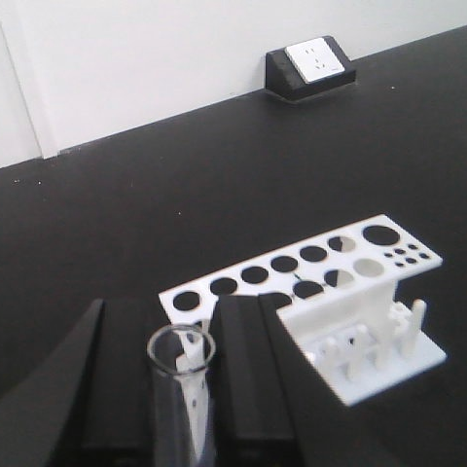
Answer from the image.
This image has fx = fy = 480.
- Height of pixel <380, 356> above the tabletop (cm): 1.7
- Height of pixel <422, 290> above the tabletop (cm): 0.0
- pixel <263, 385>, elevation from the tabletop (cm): 30.2
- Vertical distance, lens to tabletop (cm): 37.8
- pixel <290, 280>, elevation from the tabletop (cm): 9.5
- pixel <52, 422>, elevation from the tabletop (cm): 31.4
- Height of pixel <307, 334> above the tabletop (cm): 5.8
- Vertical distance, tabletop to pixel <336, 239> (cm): 8.9
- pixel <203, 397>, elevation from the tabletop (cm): 29.0
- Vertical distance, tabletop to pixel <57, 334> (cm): 0.0
